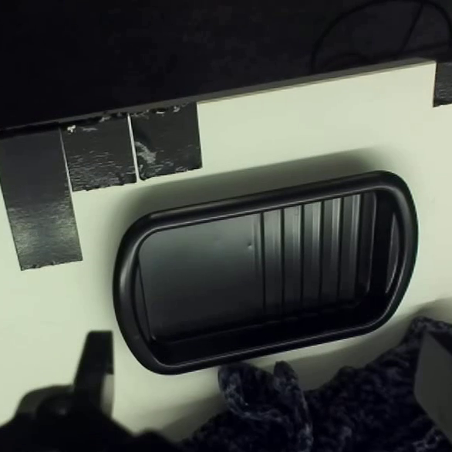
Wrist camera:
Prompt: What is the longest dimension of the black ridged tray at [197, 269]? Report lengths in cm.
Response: Tip to tip, the black ridged tray at [197, 269] measures about 25.9 centimetres.

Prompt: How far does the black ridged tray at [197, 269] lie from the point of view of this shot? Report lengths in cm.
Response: The black ridged tray at [197, 269] sits 47.6 centimetres from the camera.

